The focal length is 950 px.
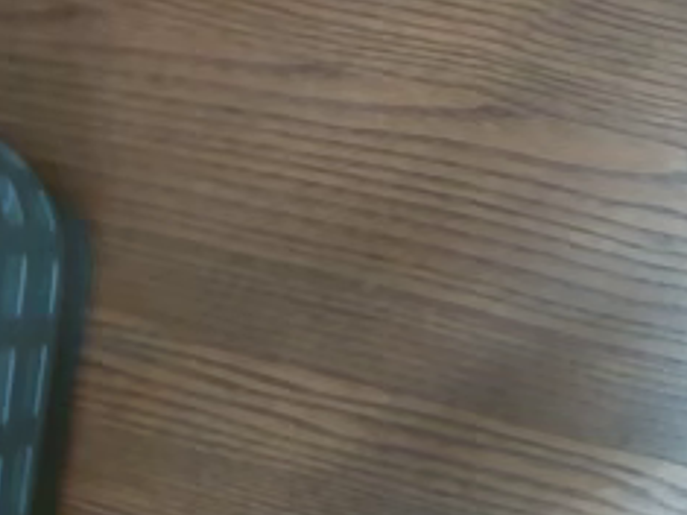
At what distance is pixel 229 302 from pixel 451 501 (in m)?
0.12

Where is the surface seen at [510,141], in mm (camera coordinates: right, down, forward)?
(67, -47, 382)

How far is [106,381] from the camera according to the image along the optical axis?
42.0cm

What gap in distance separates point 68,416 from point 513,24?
0.795 ft

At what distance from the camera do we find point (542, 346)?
14.68 inches

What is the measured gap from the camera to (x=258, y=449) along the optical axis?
0.40 meters

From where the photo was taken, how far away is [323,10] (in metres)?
0.41

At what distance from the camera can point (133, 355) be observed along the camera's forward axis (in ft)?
1.37

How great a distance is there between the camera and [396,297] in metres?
0.39

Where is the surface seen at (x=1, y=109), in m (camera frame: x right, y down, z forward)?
(-0.137, -0.061, 0.440)

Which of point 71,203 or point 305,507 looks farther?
point 71,203

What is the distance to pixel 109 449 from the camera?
41.7cm

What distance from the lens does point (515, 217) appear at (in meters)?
0.38

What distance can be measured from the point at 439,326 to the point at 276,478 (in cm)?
9.0

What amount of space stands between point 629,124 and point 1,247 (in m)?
0.23

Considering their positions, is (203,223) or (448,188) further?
(203,223)

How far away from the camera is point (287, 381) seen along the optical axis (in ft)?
1.31

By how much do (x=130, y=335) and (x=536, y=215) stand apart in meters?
0.17

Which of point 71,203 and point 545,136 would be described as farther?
point 71,203

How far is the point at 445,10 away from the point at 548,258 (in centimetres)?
11.0

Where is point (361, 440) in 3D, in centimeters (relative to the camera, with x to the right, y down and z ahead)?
(0.8, 7.4, 39.0)
